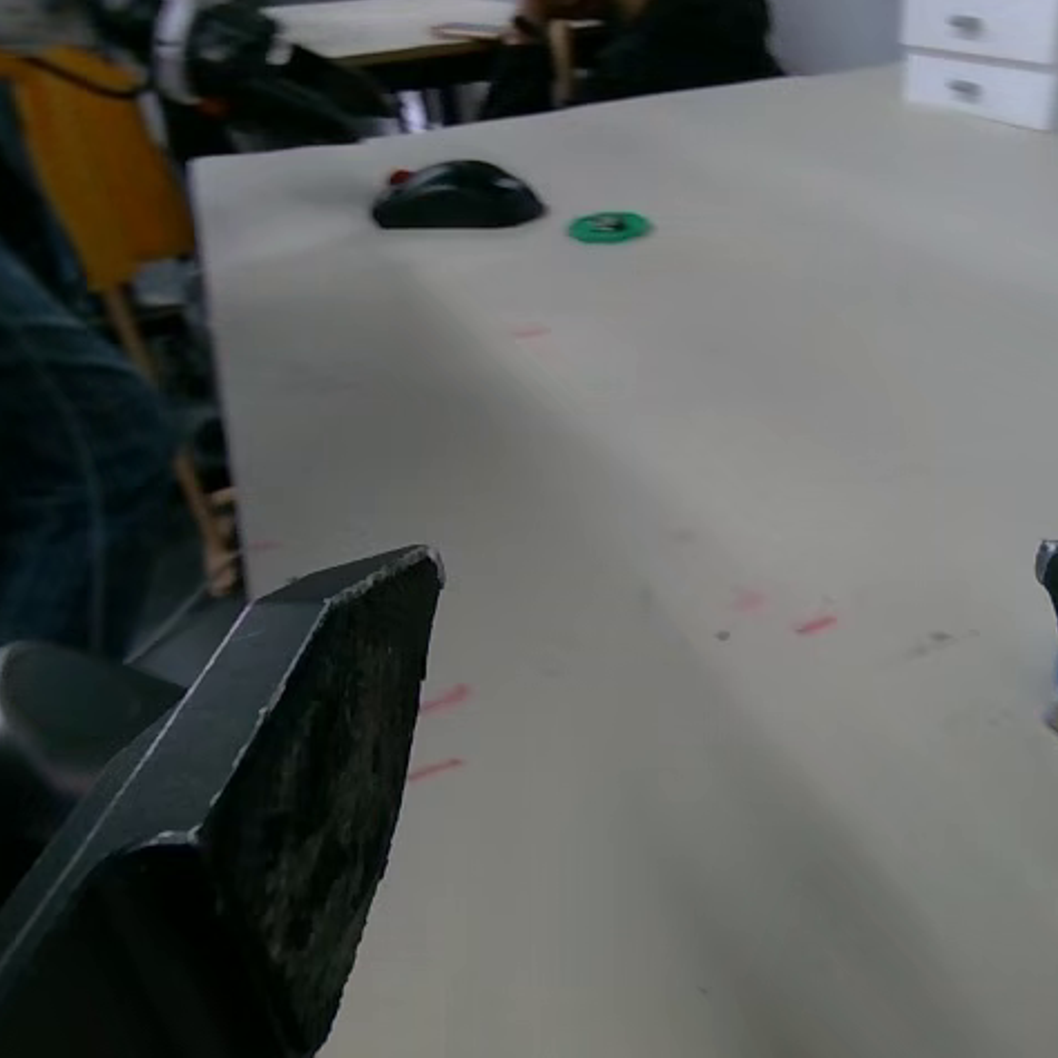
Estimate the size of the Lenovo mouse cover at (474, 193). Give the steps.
True span ≈ 9.2 cm
Opposite edges: (377, 197), (533, 192)
Span in pixels = sqrt((533 - 377)^2 + (197 - 192)^2) = 156 px
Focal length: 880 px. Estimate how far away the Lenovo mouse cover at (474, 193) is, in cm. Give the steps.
Depth = focal length * true span / span in pixels = 880 * 9.2 / 156 = 51.9 cm
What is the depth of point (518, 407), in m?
0.341
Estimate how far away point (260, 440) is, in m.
0.329
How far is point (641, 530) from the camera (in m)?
0.271
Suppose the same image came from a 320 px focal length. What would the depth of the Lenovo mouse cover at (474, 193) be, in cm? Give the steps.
Depth = focal length * true span / span in pixels = 320 * 9.2 / 156 = 18.9 cm
